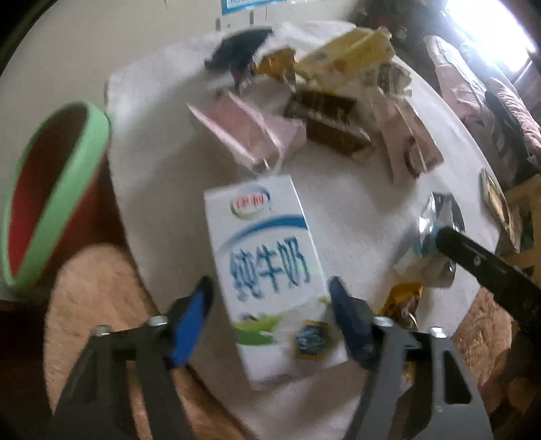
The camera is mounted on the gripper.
**Question:** From the camera, how far is the spot located at (267, 271)? A rough figure will do. Reply in plain English.
**Answer:** Looks like 0.09 m.

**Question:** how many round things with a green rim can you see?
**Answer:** just one

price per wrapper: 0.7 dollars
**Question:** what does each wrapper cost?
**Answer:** 0.7 dollars

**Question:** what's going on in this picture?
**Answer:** a pale purple and white package sits on a light surface with crumpled wrappers scattered around it, and dark blurry gripper parts show at the edges.

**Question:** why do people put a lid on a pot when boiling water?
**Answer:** it traps the heat so the water boils faster.

